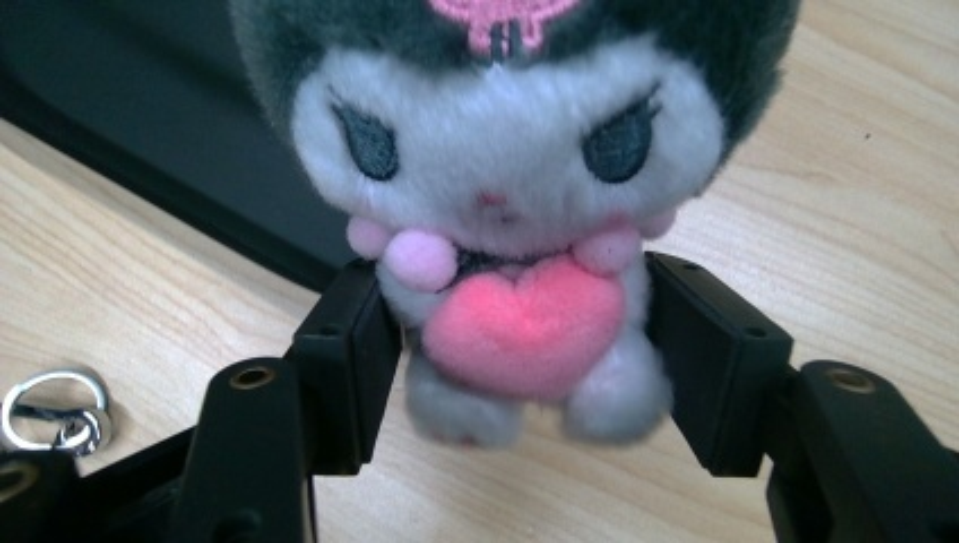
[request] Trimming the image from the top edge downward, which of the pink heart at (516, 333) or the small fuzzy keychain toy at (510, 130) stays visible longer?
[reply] the pink heart
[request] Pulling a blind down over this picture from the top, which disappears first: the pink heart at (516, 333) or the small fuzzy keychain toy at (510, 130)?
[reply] the small fuzzy keychain toy
